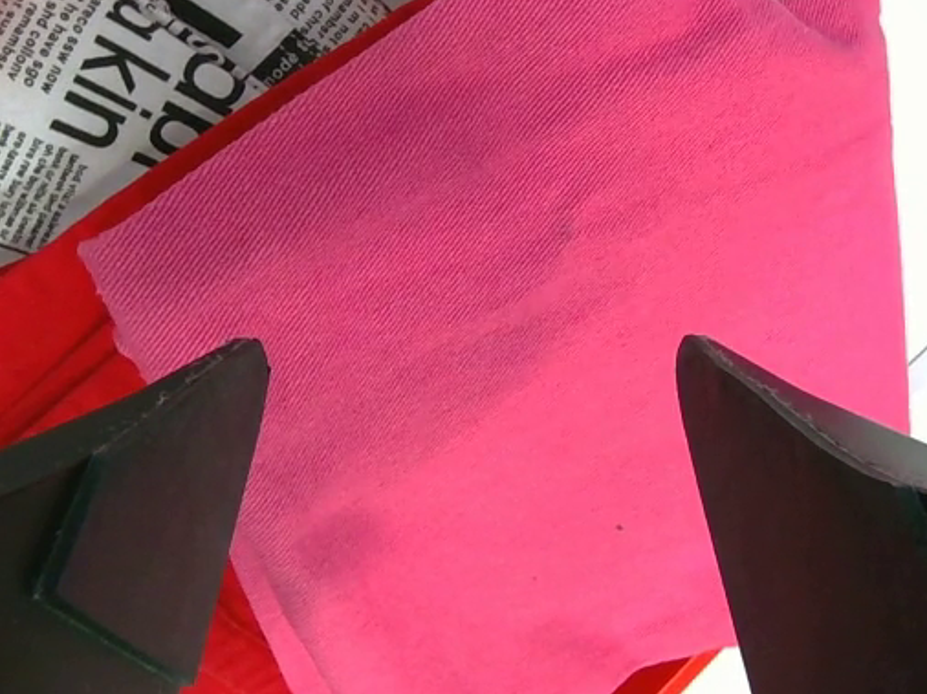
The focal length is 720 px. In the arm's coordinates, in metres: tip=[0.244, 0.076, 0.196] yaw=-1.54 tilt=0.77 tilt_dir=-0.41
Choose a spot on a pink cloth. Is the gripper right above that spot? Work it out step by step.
Pink cloth: at (610, 152)
Where the gripper would land: (399, 301)
Gap right in the image: about 0.058 m
Gap up in the image: about 0.039 m
Image right, in the arm's axes = (cos(yaw), sin(yaw)) = (cos(-1.54), sin(-1.54)) = (0.031, -1.000)
Image up, in the arm's axes = (-sin(yaw), cos(yaw)) = (1.000, 0.031)
Move = gap right * image right + gap up * image up = 0.058 * (0.031, -1.000) + 0.039 * (1.000, 0.031) = (0.041, -0.057) m
New position = tip + move = (0.244, 0.076) + (0.041, -0.057) = (0.285, 0.019) m
Distance to move = sqrt(0.041^2 + (-0.057)^2) = 0.070 m
Lined up (within 0.02 m)? 0.070 >= 0.02, so no
